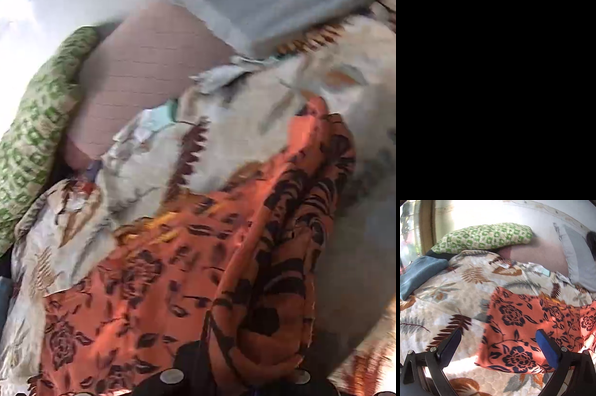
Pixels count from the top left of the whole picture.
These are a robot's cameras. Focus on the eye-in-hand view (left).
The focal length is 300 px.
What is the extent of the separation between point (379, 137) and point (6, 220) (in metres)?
0.834

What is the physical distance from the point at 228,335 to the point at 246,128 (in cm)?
35.0

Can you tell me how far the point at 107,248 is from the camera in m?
0.439

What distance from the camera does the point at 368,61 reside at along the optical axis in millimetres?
306

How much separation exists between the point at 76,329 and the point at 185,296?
0.191 meters

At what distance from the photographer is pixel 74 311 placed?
367mm

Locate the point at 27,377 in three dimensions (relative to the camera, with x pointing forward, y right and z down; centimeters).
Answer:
(38.8, -31.4, 29.6)

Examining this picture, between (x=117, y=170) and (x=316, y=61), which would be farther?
(x=117, y=170)

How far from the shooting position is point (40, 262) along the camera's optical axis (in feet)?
1.989

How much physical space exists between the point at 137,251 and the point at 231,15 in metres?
0.355

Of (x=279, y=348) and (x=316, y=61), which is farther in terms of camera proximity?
(x=316, y=61)

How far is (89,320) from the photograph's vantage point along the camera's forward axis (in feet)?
1.087

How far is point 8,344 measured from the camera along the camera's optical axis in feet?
1.708

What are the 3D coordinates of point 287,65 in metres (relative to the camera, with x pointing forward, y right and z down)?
(0.413, 0.131, -0.210)

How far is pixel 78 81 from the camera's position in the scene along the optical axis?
0.624 m

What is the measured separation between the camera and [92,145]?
66.7 centimetres

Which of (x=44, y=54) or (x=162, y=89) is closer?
(x=162, y=89)
